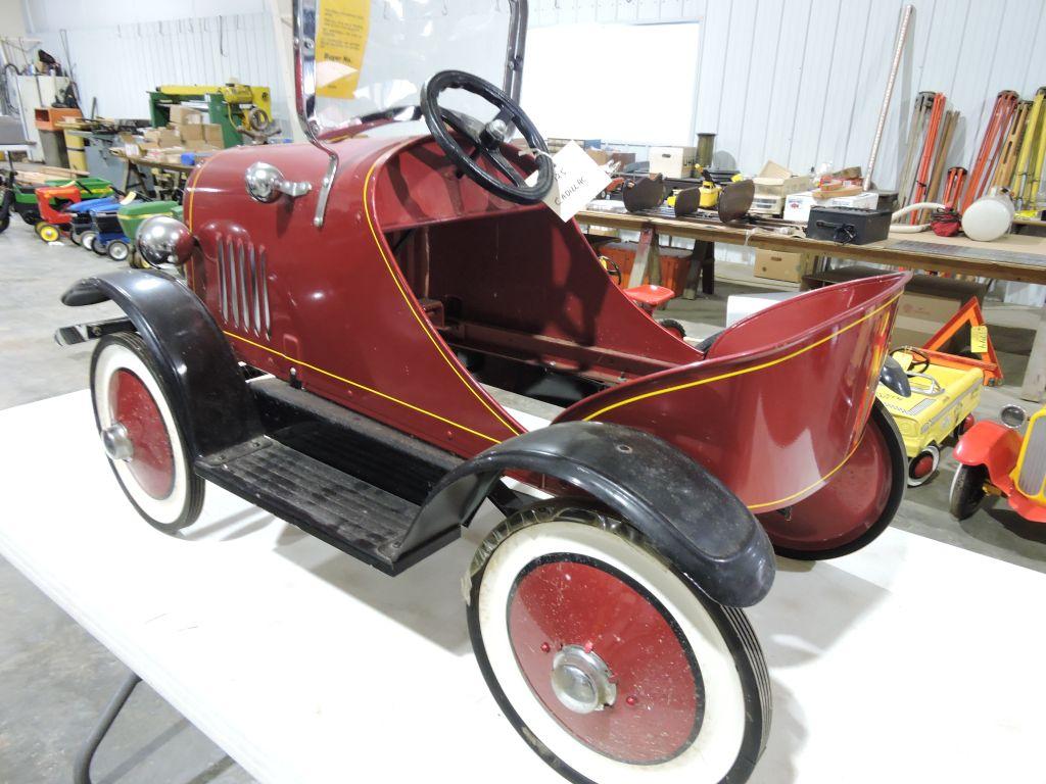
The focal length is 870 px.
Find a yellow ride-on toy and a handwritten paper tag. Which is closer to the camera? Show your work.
Yellow ride-on toy: pixel (932, 404), depth ≈ 209.7 cm
Handwritten paper tag: pixel (572, 181), depth ≈ 135.2 cm
Depths: 135.2 < 209.7
Answer: handwritten paper tag
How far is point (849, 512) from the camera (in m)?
1.36
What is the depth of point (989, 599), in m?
1.34
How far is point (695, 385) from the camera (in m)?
1.04
